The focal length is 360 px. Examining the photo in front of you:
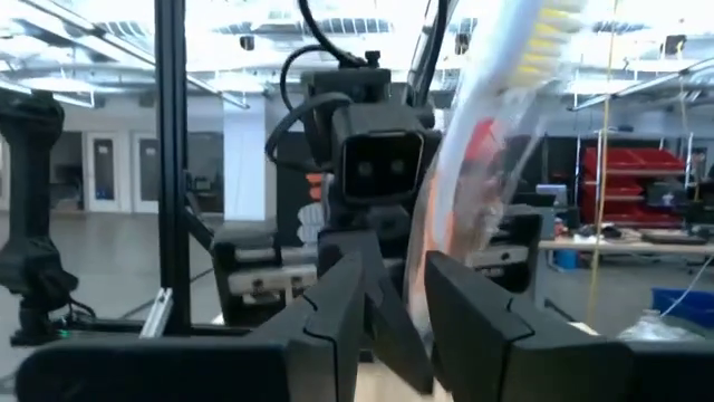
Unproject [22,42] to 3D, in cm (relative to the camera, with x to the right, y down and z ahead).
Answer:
(-368.6, -174.5, 390.1)

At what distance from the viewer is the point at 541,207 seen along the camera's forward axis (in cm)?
208.4

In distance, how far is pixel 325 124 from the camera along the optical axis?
0.240m

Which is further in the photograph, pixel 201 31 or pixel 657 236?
pixel 201 31

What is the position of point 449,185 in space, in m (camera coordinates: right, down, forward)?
(0.029, -0.005, 0.114)

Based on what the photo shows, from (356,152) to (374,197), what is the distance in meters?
0.033

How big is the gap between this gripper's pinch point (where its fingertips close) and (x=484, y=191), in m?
0.038

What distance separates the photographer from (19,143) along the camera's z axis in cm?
56.5

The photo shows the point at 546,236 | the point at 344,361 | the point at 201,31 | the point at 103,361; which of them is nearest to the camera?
the point at 103,361

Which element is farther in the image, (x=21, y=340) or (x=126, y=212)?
(x=126, y=212)

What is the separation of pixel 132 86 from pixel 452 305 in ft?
17.402

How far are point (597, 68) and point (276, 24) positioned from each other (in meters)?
3.696

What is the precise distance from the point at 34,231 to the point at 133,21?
4.272m

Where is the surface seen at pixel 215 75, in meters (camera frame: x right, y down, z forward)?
(-1.809, -1.601, 4.505)

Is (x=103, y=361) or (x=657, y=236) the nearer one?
(x=103, y=361)

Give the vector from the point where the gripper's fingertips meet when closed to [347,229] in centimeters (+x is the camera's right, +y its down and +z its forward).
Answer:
(-1.7, -0.4, 8.6)

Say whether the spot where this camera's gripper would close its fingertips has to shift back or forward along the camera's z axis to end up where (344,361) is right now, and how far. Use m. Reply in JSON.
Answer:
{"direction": "back", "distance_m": 0.042}

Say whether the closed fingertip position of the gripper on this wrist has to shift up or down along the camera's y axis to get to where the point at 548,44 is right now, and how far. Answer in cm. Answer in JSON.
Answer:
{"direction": "up", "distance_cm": 6.3}

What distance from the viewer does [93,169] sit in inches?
170.49

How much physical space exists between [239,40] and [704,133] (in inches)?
221.13

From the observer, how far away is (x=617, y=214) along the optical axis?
3.742 m

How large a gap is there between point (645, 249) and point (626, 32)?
3.207m

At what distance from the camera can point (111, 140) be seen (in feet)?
14.276

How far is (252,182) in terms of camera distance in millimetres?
4682

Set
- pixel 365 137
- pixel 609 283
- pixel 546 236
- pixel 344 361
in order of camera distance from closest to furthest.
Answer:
pixel 344 361 < pixel 365 137 < pixel 546 236 < pixel 609 283

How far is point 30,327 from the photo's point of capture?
592 millimetres

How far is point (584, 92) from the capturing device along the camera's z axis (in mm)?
4384
